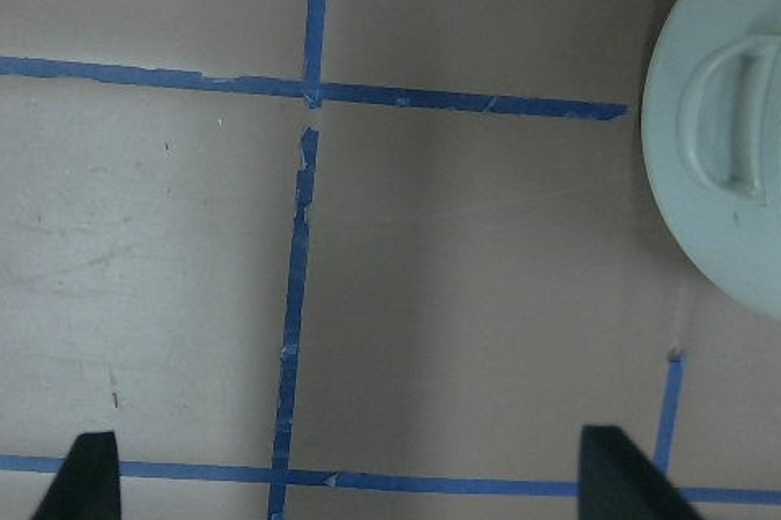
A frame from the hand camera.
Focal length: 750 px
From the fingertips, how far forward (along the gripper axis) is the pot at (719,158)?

0.183 meters from the fingertips.

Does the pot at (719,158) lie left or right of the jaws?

I'm going with right.

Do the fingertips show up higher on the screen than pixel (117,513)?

Yes.

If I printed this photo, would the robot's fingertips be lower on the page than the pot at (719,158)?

Yes.

